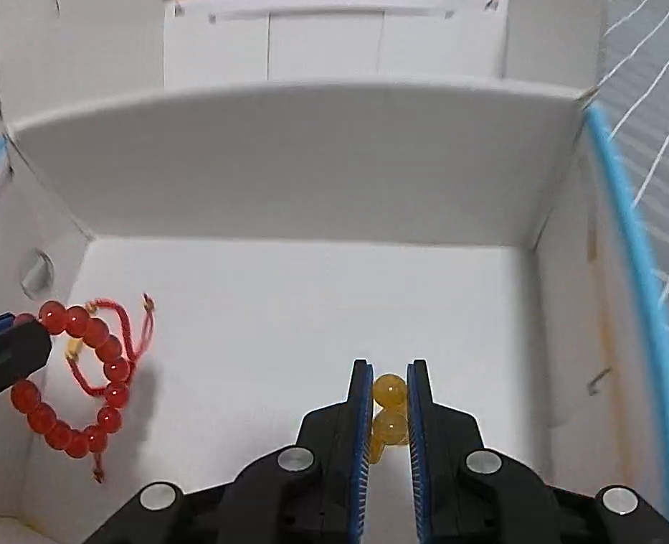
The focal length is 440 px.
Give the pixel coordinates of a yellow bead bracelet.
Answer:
(388,410)

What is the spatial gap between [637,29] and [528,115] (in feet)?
1.81

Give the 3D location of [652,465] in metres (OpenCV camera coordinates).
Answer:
(0.089, 0.057, 0.094)

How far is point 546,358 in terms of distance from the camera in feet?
0.71

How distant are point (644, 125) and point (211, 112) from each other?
397 millimetres

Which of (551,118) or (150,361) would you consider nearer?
(551,118)

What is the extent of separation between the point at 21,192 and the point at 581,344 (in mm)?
330

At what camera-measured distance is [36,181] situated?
24.6 centimetres

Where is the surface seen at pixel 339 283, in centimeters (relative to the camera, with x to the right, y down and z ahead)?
(0.3, 0.7, 26.3)

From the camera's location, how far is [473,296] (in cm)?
24.6

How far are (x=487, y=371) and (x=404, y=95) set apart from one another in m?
0.14

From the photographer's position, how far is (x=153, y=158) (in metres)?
0.23

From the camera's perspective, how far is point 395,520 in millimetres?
188

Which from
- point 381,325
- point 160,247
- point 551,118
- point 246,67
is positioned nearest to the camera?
point 551,118

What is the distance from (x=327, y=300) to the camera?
0.26 meters

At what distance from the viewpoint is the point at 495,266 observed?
254mm

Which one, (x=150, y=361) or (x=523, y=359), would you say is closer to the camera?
(x=523, y=359)

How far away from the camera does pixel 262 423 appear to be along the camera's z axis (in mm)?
224
